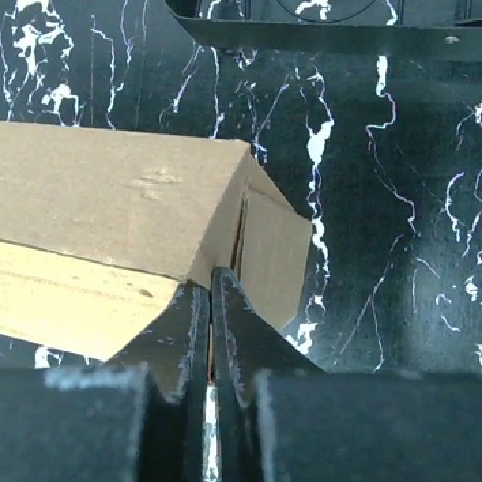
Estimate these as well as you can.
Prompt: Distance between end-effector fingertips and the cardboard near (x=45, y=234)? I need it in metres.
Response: 0.050 metres in a straight line.

